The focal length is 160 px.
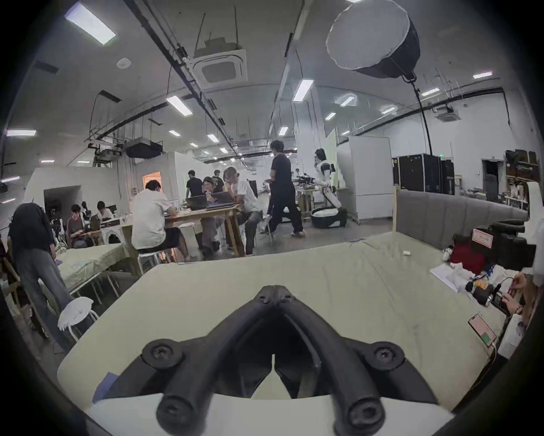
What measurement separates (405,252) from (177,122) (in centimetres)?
833.5

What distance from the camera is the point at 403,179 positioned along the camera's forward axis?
10.890 feet

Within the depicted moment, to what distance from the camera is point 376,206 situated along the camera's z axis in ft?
9.54

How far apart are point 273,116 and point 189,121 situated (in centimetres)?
373.9

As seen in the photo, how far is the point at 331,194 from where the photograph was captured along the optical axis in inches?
116.90

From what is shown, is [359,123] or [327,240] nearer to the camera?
[327,240]

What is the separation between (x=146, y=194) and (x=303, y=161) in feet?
17.45

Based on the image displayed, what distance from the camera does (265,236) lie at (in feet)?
9.95

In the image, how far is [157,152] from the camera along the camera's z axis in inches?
215.59

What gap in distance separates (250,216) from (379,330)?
2039 mm

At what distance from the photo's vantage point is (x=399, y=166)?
3413mm

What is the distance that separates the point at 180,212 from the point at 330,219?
248.8 cm

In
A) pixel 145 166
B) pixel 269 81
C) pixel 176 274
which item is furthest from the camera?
pixel 145 166

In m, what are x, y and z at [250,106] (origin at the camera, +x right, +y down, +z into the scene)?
(-0.936, -4.927, 6.011)

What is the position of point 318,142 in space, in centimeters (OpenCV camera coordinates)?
(174.2, -281.6, 547.2)

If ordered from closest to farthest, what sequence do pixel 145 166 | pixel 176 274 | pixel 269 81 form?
pixel 176 274 < pixel 269 81 < pixel 145 166

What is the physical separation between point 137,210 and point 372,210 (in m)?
3.87

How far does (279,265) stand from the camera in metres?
0.91

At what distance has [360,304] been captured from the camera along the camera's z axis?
493 mm

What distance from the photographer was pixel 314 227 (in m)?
3.19

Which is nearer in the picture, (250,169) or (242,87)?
(242,87)

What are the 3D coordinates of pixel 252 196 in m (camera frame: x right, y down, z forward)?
(-0.293, -0.316, 2.338)

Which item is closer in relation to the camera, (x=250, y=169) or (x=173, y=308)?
(x=173, y=308)
